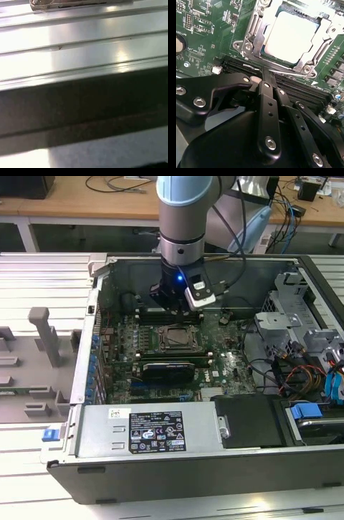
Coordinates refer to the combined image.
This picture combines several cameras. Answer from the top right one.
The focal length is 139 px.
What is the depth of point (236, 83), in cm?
10.0
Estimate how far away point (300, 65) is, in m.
0.153
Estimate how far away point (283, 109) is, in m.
0.103
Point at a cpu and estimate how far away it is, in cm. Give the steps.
Pixel: (293, 35)
Edges: (281, 59), (298, 17)
Size in pixels = sqrt((298 - 281)^2 + (59 - 17)^2) = 45 px
Real size ≈ 4.3 cm
Depth = focal length * real size / size in pixels = 139 * 4.3 / 45 = 13.3 cm
